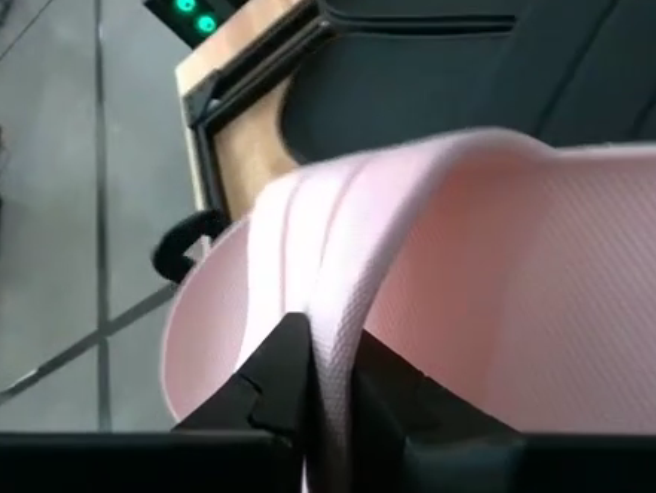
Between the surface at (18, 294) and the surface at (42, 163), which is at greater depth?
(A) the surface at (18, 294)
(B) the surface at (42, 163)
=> B
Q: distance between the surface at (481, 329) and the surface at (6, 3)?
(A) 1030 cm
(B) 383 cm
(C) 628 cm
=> C
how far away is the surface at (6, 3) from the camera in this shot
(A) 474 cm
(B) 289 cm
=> A
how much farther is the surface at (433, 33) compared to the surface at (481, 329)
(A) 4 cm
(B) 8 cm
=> B
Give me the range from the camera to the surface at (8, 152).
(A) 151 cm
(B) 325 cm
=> B
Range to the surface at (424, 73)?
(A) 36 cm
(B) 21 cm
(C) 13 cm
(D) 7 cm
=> B
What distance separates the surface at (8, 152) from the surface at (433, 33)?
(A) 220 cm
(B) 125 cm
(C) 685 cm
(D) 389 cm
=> D
